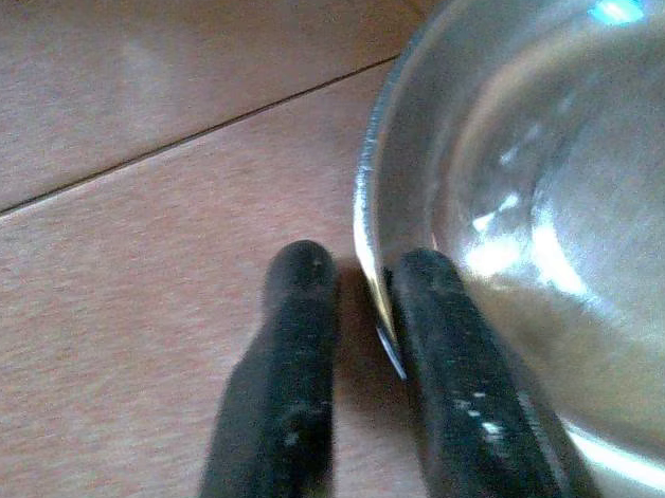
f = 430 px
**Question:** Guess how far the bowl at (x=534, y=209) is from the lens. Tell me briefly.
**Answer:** About 122 millimeters.

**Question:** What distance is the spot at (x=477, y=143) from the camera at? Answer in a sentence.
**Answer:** Its depth is about 126 millimeters.

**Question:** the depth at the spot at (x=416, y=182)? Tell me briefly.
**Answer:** 122 millimeters, roughly.

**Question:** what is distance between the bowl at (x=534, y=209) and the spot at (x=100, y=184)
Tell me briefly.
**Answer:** Somewhere around 118 millimeters.

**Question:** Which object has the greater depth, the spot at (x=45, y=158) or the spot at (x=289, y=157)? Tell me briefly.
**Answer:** The spot at (x=289, y=157).

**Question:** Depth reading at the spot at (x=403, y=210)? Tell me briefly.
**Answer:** Roughly 118 millimeters from the viewpoint.

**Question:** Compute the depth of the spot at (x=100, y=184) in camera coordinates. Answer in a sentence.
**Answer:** I'd estimate 106 millimeters.

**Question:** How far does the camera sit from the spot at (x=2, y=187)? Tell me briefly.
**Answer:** About 99 millimeters from the camera.

